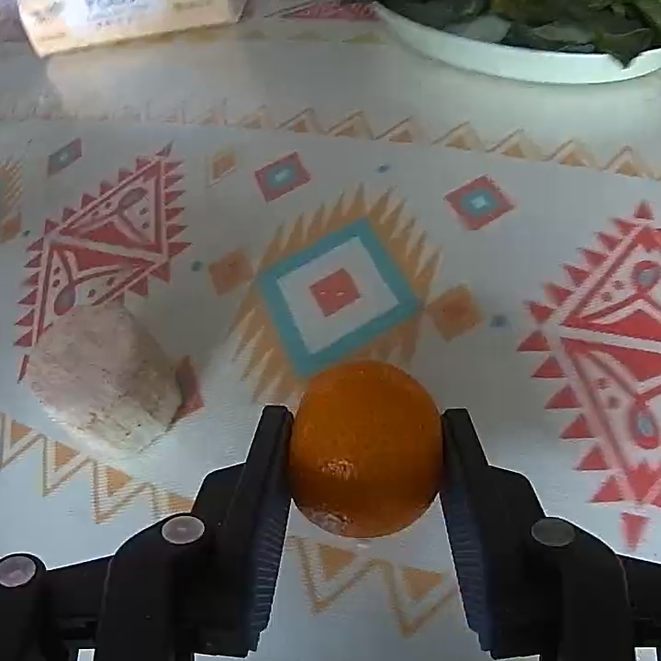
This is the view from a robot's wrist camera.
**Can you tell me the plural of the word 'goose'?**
It's 'geese'.

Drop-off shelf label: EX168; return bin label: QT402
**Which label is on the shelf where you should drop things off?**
EX168

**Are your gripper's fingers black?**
Yes, they're black.

**width of the orange located at 365,447, in m? Tell me briefly.**
Somewhere near 0.029 meters.

**Quick one: depth of the beige rough block located at 106,377, in m? Tell me briefly.**
Looks like 0.122 meters.

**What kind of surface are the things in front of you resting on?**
They are on a pale surface printed with colourful geometric patterns.

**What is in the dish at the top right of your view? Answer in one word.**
Leaves

